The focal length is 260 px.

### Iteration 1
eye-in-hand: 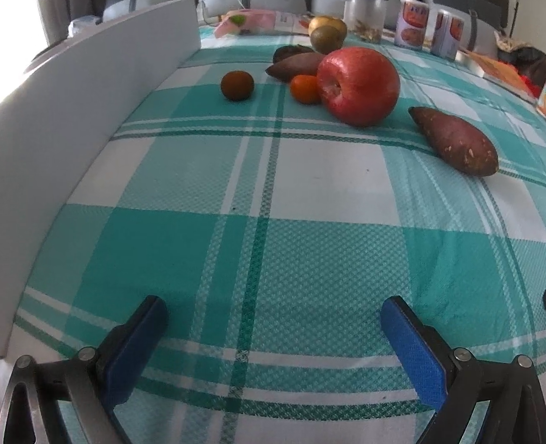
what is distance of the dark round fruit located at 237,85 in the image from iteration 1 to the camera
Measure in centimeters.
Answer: 21.0 centimeters

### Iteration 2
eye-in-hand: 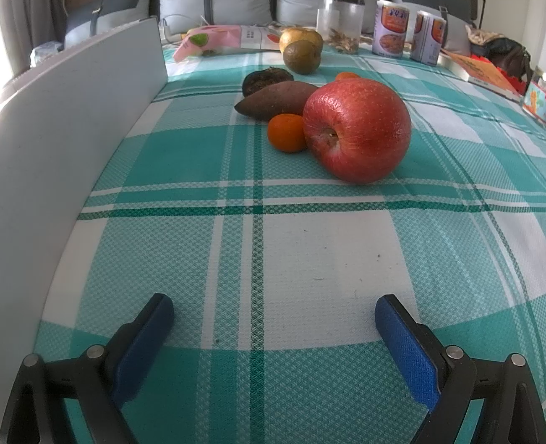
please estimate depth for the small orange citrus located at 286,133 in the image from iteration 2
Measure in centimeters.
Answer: 17.0 centimeters
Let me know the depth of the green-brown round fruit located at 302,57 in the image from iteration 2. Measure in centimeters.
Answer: 27.1 centimeters

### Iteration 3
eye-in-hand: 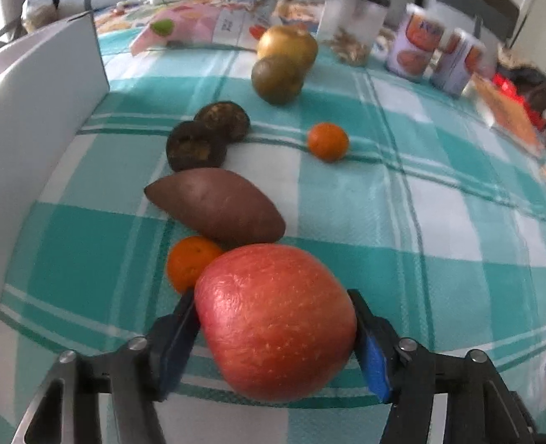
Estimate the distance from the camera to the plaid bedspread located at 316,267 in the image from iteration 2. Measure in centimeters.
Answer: 12.6 centimeters
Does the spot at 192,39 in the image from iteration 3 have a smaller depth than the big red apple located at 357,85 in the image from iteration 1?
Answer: No
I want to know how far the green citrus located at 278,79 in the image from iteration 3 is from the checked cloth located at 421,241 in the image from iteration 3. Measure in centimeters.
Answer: 17.4 centimeters
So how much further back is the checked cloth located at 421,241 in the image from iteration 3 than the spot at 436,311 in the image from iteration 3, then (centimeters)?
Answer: 2.6 centimeters
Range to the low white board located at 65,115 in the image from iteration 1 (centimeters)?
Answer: 13.5 centimeters
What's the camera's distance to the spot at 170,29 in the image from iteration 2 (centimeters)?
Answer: 85.4 centimeters
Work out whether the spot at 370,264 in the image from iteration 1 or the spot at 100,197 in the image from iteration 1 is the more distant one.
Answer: The spot at 100,197 in the image from iteration 1
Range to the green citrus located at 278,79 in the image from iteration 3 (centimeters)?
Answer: 19.8 centimeters
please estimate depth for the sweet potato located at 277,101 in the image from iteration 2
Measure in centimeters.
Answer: 18.7 centimeters
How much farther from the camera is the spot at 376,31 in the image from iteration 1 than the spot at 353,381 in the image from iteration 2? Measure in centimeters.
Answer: 29.9 centimeters
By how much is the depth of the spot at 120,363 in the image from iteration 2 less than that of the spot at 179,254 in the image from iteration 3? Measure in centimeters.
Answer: 6.1 centimeters
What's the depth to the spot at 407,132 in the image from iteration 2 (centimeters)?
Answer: 12.8 centimeters
